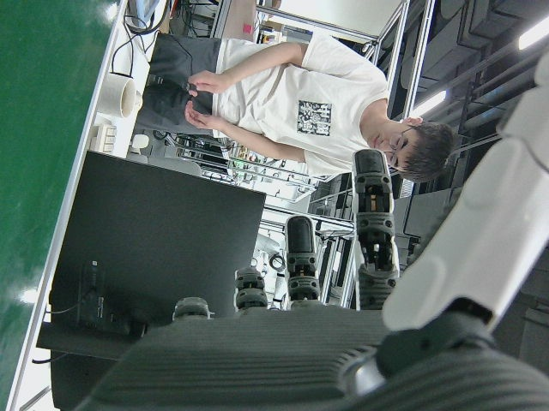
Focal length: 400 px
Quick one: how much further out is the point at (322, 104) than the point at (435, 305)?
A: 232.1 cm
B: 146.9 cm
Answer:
B
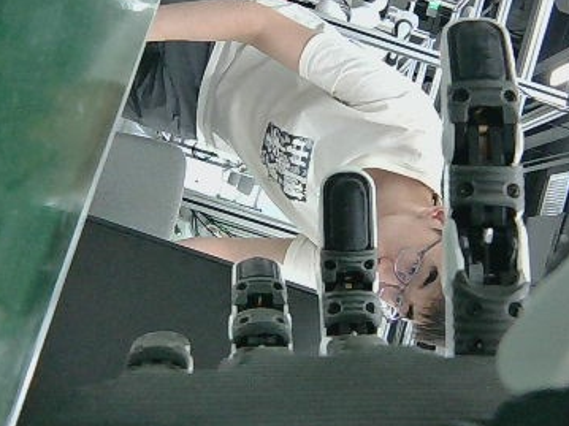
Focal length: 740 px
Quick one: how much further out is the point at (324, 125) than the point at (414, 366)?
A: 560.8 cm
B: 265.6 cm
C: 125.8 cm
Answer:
C
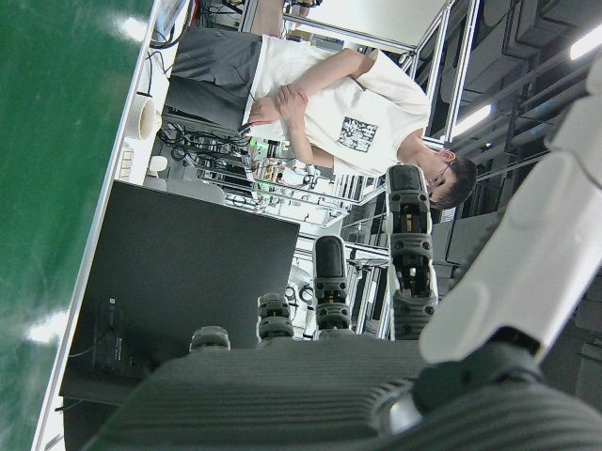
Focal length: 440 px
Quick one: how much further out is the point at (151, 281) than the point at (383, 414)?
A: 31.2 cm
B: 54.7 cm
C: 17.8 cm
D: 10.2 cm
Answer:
B
